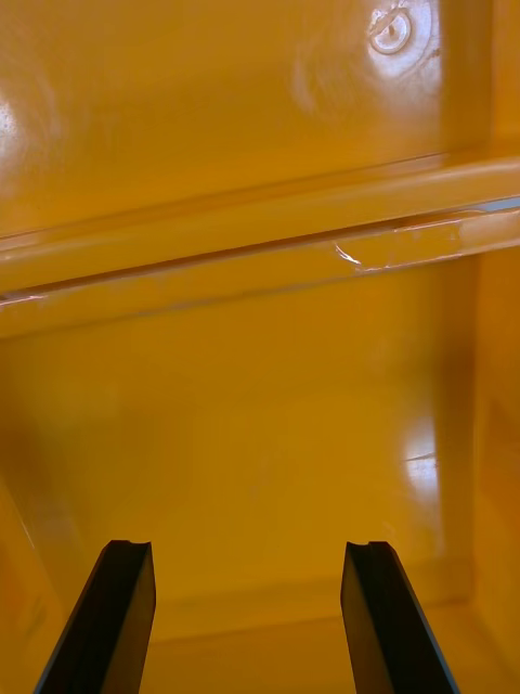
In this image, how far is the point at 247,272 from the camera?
0.536 feet

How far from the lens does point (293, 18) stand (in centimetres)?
18.9

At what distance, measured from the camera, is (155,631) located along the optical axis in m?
0.32

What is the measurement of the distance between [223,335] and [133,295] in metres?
0.08

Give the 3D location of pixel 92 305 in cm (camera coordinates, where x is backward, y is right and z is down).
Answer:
(-16.7, -6.2, -1.6)

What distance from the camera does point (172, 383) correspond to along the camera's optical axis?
0.816 ft

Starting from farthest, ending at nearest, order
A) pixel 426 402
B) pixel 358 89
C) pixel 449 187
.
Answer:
pixel 426 402 > pixel 358 89 > pixel 449 187

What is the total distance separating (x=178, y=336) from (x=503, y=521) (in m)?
0.22

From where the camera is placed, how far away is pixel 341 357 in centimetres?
24.6

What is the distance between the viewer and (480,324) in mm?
240

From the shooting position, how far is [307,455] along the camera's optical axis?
0.27 m

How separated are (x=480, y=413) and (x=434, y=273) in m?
0.09

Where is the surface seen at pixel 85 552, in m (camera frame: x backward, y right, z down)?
(-0.292, -0.114, 0.142)

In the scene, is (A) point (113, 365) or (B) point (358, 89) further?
(A) point (113, 365)

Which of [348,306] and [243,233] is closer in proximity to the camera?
[243,233]

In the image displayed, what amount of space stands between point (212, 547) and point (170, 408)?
11.0 centimetres

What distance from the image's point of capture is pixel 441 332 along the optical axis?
24.3 cm

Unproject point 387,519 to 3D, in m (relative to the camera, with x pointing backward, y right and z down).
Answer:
(-0.289, 0.093, 0.118)

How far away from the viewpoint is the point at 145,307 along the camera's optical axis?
167 millimetres

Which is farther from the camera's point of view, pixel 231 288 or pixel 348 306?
pixel 348 306

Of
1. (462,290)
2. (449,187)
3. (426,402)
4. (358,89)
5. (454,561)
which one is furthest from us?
(454,561)

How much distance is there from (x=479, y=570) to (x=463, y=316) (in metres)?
0.18

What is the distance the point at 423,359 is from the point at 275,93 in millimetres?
162
